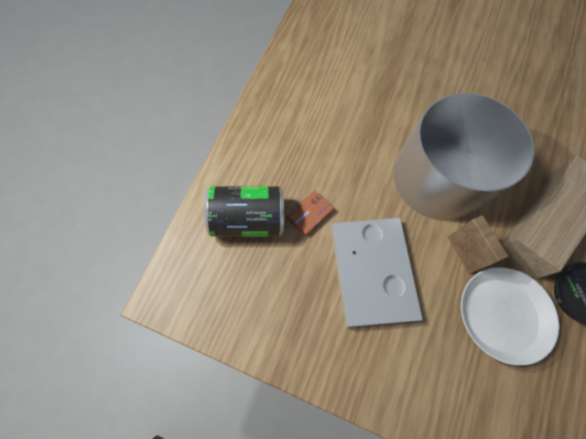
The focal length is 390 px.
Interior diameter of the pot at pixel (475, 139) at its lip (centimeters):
14.8 centimetres
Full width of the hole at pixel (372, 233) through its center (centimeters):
3.1 centimetres
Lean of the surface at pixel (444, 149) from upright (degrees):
90°
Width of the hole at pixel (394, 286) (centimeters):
3.2 centimetres
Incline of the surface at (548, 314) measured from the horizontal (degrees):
50°
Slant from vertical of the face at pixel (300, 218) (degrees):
90°
